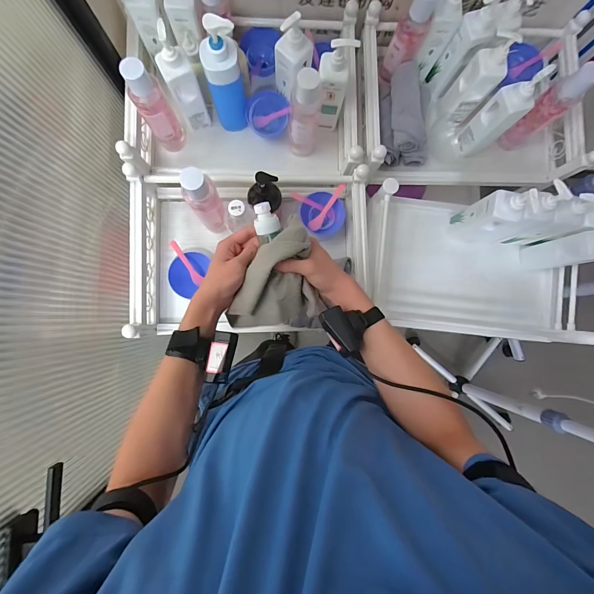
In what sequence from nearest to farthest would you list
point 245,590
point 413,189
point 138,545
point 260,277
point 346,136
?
point 245,590
point 138,545
point 260,277
point 346,136
point 413,189

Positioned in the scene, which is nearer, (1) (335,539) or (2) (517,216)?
(1) (335,539)

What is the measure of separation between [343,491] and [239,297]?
29.8cm

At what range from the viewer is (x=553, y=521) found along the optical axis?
0.239 metres

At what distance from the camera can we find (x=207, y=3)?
1.937 ft

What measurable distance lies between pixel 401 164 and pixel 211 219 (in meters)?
0.465

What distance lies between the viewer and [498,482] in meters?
0.284

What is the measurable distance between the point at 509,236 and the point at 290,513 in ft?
2.496

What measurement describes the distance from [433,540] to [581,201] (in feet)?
2.082

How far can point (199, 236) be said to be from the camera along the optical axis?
0.765 meters

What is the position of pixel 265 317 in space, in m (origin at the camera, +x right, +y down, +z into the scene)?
(-0.048, 0.031, 0.476)

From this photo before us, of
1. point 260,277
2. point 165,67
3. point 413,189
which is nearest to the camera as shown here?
point 260,277

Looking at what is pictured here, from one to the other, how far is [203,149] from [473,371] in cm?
135.6

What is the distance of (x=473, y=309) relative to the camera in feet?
2.453

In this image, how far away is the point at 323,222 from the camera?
0.731 m

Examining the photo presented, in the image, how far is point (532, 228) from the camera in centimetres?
65.2

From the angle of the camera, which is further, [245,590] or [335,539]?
[335,539]

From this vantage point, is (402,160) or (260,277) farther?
(402,160)

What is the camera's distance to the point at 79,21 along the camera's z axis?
56.0cm

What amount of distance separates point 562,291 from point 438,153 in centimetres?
42.3

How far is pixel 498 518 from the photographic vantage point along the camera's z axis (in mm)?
235

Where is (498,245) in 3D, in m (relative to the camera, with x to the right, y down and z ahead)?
(0.485, -0.124, 0.765)

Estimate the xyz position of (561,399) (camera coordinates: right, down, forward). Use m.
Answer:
(0.782, 0.304, 0.937)
